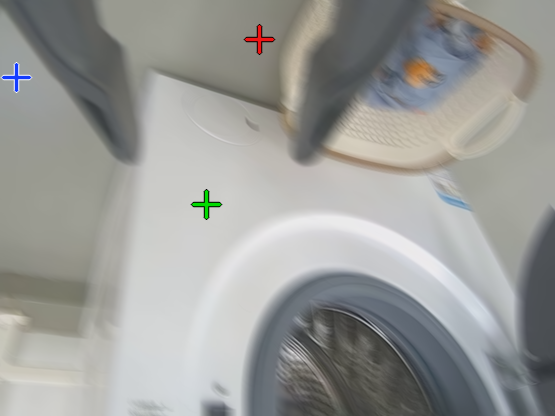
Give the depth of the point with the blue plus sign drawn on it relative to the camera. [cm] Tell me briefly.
Approximately 51.2 cm.
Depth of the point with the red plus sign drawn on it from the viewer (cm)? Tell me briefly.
Close to 52.7 cm.
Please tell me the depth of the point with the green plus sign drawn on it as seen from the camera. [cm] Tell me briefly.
About 41.5 cm.
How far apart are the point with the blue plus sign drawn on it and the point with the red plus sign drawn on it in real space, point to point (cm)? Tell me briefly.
Roughly 35.0 cm.
